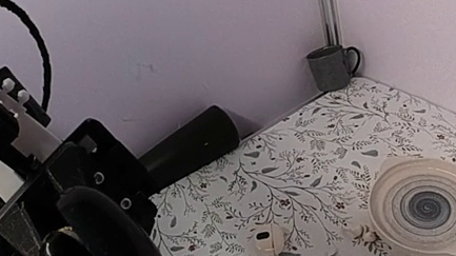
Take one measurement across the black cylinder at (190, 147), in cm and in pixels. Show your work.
True span ~ 8.4 cm
Opposite edges: (178, 129), (203, 165)
Span in pixels = sqrt((203 - 178)**2 + (165 - 129)**2) = 44 px
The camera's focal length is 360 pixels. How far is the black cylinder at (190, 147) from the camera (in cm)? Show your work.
Depth = focal length * true span / span in pixels = 360 * 8.4 / 44 = 68.7 cm
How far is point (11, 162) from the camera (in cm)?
18.1
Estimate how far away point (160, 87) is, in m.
0.69
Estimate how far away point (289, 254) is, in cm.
47.9
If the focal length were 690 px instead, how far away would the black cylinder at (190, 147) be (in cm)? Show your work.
Depth = focal length * true span / span in pixels = 690 * 8.4 / 44 = 131.7 cm
